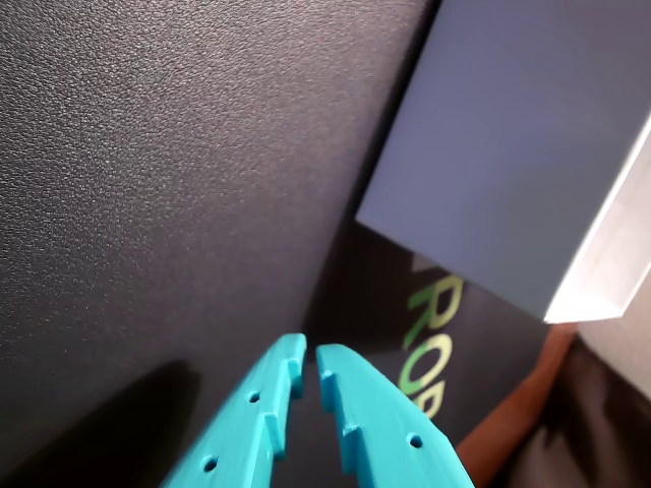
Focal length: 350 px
camera range to the box @ (509, 153): 10.9 cm
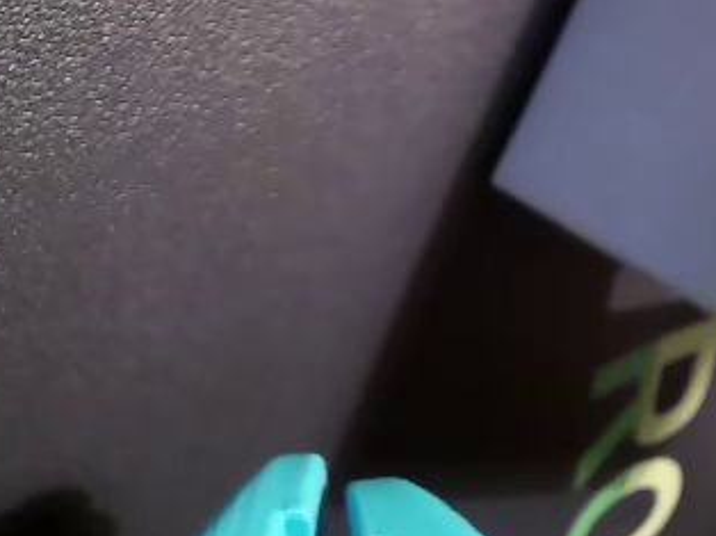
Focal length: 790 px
camera range to the surface at (76, 119): 9.8 cm
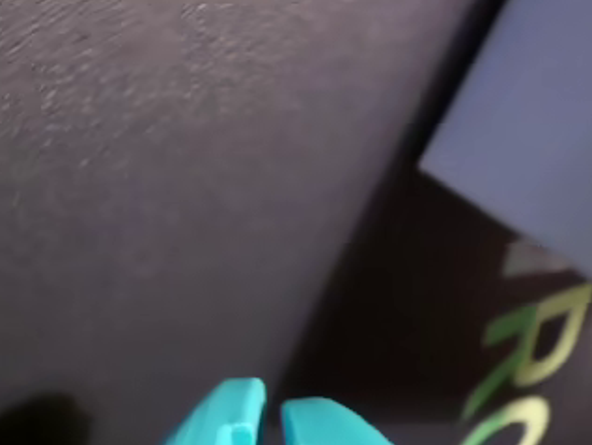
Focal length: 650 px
camera range to the surface at (251, 219): 12.4 cm
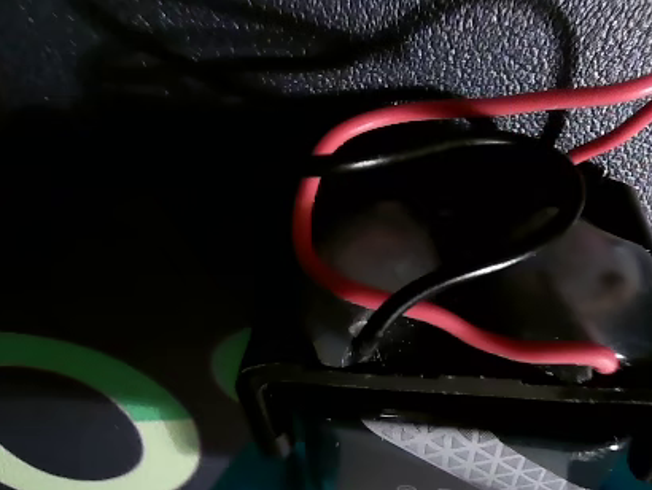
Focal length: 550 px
camera range to the surface at (648, 50): 8.7 cm
